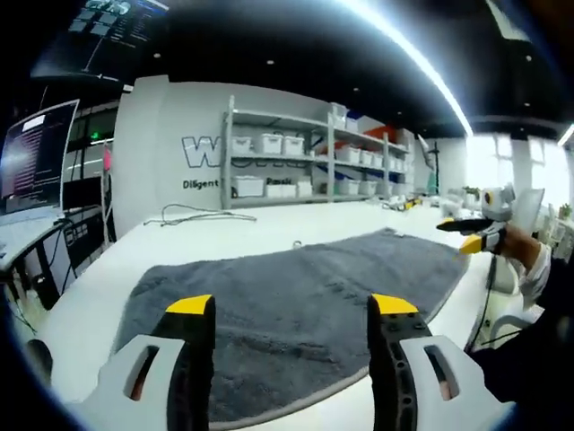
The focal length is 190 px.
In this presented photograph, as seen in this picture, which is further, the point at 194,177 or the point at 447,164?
the point at 447,164

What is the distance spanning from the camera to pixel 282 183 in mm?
3138

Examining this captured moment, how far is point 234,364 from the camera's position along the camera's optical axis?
0.13 metres

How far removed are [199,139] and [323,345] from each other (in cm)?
292.5

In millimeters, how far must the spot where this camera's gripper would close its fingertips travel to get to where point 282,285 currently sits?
179

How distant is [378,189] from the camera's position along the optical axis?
141.71 inches

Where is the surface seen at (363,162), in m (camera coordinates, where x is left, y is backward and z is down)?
(-1.335, -3.137, -0.913)

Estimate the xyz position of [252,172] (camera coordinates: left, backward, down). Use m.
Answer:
(0.581, -2.882, -0.626)

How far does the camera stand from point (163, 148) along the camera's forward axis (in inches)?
86.00

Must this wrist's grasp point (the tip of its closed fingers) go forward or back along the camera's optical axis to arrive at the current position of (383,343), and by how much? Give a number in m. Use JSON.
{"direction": "back", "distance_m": 0.062}

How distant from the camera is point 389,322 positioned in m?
0.08

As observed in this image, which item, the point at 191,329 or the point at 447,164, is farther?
the point at 447,164

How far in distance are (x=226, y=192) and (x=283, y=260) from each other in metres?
1.95

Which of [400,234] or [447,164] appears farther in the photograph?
[447,164]

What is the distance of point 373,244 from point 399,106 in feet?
13.80

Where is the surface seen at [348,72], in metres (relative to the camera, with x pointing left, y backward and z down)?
(-0.938, -2.292, -2.235)

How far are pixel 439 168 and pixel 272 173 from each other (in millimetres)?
4986

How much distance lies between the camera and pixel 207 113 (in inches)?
95.14

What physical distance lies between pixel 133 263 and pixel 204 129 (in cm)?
269.0

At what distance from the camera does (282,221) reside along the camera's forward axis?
799 mm

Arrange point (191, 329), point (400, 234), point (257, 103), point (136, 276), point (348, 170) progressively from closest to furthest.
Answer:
point (191, 329), point (136, 276), point (400, 234), point (257, 103), point (348, 170)

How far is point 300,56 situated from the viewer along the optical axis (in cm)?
196.6

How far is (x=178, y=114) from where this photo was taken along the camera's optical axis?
86.67 inches

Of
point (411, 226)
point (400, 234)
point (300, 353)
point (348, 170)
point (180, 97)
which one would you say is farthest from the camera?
point (348, 170)

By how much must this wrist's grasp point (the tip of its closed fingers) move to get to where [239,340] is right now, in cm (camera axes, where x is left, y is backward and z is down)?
(5.0, -3.9, 8.6)

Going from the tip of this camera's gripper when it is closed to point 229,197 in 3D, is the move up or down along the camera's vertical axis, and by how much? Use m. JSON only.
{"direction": "up", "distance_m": 0.228}

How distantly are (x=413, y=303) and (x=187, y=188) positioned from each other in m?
2.85
